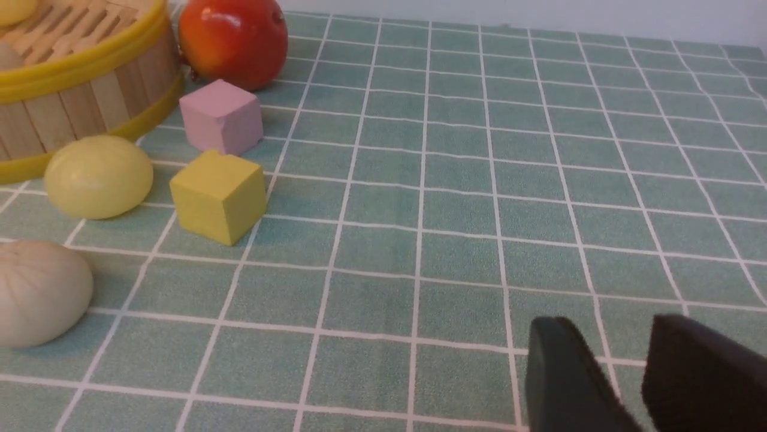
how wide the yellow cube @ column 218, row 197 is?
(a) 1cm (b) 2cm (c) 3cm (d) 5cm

(d)

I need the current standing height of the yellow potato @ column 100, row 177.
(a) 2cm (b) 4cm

(b)

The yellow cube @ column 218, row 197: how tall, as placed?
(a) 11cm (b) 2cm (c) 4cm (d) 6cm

(c)

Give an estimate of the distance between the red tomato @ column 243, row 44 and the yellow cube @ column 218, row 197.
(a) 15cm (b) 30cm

(a)

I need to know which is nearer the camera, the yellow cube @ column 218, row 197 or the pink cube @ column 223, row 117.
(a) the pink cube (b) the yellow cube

(b)

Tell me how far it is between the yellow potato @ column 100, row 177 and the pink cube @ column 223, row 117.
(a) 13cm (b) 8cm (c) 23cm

(b)

